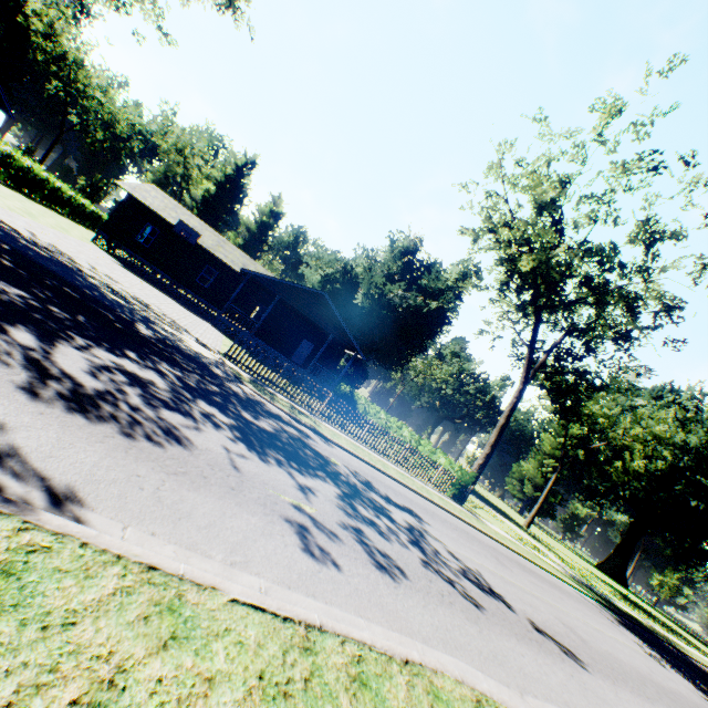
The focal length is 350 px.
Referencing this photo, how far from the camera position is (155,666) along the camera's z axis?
6.63 ft

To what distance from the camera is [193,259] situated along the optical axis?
28.1 m

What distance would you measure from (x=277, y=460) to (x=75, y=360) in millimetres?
3752

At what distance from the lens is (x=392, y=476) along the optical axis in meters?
13.7

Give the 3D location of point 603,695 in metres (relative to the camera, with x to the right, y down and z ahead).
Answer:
(4.51, 6.17, 6.40)

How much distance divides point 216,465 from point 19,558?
3076 millimetres

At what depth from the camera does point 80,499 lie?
297cm

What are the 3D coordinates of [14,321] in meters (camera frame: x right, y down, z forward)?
(-5.07, -0.49, 5.29)

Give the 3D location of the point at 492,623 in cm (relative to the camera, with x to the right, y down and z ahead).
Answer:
(245, 476, 625)

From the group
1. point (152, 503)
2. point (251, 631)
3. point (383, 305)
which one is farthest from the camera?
point (383, 305)

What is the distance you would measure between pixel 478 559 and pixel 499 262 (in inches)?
719

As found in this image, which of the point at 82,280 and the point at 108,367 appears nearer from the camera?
the point at 108,367

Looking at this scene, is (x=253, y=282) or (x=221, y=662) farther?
(x=253, y=282)

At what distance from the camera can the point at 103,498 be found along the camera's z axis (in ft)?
10.3

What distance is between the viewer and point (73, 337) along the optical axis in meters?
6.16

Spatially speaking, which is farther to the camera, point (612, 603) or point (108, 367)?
point (612, 603)

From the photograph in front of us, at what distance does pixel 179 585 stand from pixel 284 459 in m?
4.76

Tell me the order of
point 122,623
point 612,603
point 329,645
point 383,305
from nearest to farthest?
1. point 122,623
2. point 329,645
3. point 612,603
4. point 383,305

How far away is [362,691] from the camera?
2.81m

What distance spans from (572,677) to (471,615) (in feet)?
7.49

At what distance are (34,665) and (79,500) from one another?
1.50 metres

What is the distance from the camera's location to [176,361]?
9188mm

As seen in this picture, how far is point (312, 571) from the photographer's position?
4195mm
